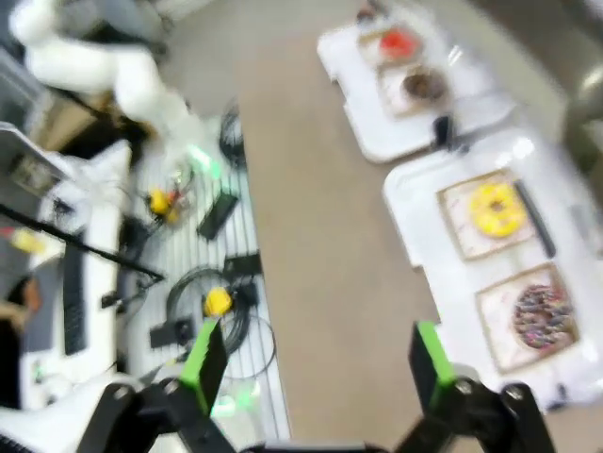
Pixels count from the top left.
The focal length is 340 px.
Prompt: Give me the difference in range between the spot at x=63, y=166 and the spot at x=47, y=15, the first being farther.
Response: 313 mm.

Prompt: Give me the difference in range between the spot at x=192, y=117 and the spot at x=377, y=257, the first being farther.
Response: 313 mm.

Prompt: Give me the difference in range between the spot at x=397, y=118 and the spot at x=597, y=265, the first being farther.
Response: 234 mm.

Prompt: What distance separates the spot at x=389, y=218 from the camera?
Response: 579 mm.

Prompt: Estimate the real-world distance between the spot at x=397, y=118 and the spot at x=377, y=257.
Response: 284 mm.

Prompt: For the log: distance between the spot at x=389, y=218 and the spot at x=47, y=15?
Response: 834 mm.

